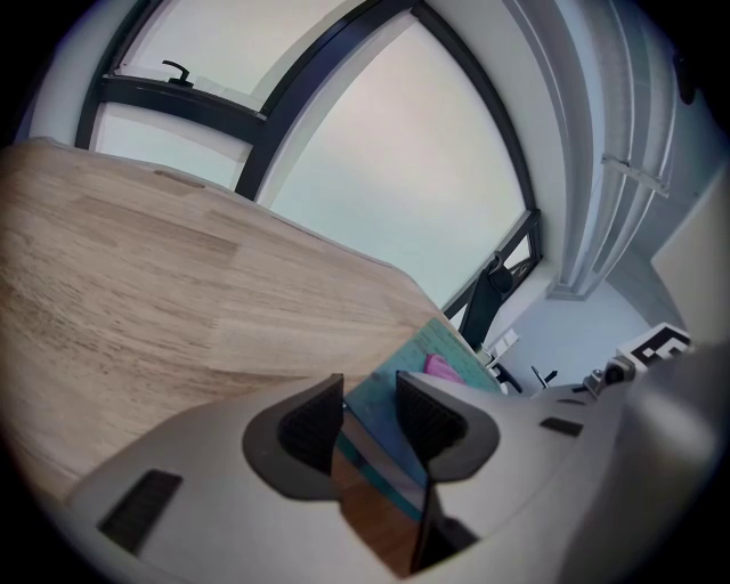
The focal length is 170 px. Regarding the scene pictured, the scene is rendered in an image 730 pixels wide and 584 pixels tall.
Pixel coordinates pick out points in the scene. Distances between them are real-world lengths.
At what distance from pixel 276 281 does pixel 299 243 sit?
0.13m

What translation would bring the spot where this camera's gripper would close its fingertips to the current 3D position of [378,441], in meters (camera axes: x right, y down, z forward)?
(-0.002, 0.024, -0.039)

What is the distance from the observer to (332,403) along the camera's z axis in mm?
90

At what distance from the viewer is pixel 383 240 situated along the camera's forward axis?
0.88 metres

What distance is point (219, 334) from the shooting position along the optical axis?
0.09 metres

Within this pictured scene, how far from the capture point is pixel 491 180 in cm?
80.2

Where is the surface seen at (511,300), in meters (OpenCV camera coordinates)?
(1.658, 0.113, 1.615)

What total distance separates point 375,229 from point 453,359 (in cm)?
75.2

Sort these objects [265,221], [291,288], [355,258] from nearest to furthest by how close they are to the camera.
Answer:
[291,288], [265,221], [355,258]

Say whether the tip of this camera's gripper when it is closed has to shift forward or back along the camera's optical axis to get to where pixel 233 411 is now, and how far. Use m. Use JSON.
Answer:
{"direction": "back", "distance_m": 0.056}

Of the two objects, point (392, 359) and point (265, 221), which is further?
point (265, 221)

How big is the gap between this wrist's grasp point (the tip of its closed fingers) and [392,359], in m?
0.03

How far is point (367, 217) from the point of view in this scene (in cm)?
78.0

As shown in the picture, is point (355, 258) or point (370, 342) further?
point (355, 258)

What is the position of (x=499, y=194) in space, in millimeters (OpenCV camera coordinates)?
(876, -635, 877)

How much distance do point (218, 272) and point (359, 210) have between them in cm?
72.0

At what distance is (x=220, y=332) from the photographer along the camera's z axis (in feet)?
0.31

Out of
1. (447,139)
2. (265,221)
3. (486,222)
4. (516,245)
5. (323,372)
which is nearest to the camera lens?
(323,372)

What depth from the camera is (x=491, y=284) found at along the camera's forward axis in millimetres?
774

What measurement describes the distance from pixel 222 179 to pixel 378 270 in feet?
2.15

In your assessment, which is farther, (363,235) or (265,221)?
(363,235)

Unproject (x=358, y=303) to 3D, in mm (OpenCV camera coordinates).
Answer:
(-10, 19, 242)

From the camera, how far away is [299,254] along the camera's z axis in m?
0.25

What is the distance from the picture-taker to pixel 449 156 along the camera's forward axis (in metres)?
0.67

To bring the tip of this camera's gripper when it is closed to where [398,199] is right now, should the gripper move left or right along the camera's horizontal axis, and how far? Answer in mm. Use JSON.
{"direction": "right", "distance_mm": 149}

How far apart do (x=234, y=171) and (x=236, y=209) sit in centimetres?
44.4

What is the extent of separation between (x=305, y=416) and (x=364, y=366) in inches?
3.72
